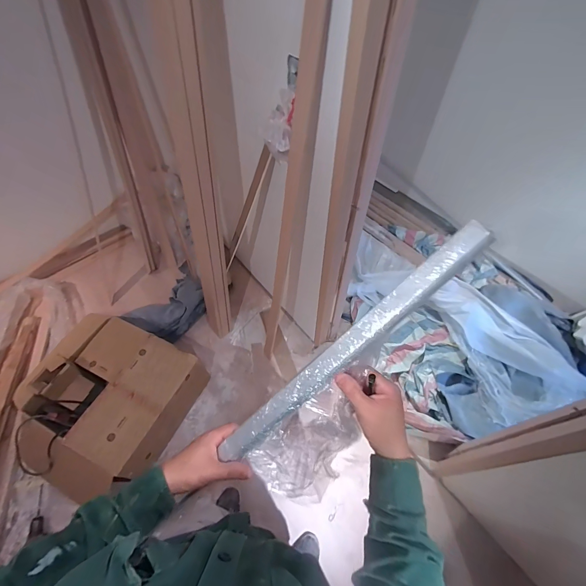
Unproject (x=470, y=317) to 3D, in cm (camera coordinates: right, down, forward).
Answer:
(85.8, 12.0, 146.3)

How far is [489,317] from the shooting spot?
56.97 inches

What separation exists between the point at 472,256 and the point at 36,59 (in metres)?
1.614

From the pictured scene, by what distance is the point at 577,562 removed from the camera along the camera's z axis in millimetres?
903

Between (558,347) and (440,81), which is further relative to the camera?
(440,81)

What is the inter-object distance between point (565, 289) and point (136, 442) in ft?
6.837

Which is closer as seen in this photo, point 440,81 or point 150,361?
point 150,361

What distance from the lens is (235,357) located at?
1.528 meters

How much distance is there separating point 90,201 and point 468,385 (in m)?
2.013

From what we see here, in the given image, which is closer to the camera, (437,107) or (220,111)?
(220,111)

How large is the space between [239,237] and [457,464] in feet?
3.885

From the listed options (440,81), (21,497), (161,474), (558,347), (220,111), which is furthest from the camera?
(440,81)

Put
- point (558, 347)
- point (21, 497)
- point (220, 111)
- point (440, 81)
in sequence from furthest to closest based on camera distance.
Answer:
point (440, 81), point (558, 347), point (21, 497), point (220, 111)

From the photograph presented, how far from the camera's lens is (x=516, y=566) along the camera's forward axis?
1010mm

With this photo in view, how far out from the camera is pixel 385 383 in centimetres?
41.7

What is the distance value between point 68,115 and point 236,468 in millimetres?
1605

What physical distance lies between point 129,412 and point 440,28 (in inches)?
84.44

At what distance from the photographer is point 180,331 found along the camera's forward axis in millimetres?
1568

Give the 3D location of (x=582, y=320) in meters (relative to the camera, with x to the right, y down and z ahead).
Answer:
(1.350, 0.129, 1.410)

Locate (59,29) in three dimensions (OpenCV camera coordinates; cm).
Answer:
(-88.7, -100.3, 115.1)

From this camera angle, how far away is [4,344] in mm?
1391

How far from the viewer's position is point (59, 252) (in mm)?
1612

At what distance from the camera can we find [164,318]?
1.574 meters
